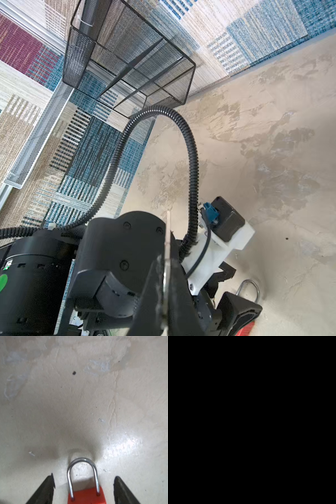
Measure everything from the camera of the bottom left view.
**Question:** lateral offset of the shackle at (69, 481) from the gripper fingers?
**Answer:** 1.5 centimeters left

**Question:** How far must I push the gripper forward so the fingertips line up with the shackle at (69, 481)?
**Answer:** ~1.5 centimeters

